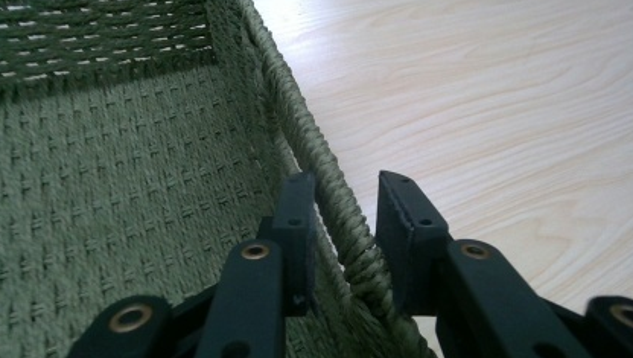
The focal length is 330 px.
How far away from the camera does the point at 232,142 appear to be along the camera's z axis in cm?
22.9

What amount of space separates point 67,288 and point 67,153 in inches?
3.51

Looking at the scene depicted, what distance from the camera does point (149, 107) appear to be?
23.5 cm

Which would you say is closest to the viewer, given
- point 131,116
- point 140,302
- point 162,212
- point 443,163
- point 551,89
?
point 140,302

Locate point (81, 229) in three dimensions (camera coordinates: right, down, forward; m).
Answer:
(-0.138, 0.030, 0.192)

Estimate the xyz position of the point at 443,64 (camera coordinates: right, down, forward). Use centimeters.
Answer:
(12.1, -10.9, 31.5)

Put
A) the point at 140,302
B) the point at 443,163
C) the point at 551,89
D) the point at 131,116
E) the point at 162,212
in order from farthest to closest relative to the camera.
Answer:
the point at 551,89
the point at 443,163
the point at 131,116
the point at 162,212
the point at 140,302

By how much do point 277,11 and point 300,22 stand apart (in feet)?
0.084

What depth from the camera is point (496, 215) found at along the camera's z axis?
241 millimetres

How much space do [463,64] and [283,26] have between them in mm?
176

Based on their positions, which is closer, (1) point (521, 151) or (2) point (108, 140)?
(2) point (108, 140)

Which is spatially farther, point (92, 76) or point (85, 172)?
point (92, 76)

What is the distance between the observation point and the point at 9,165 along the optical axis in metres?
0.206

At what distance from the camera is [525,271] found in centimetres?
22.2

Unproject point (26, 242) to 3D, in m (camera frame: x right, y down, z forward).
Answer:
(-0.165, 0.036, 0.186)

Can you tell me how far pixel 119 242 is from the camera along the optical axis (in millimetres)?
191

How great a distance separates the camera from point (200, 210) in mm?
205

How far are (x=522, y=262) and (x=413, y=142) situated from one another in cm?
11.4

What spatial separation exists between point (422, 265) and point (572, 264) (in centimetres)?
22.2

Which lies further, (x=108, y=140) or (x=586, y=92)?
(x=586, y=92)

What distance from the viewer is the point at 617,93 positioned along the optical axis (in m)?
0.328

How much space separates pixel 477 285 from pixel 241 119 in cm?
20.5

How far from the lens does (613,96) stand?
0.326 meters
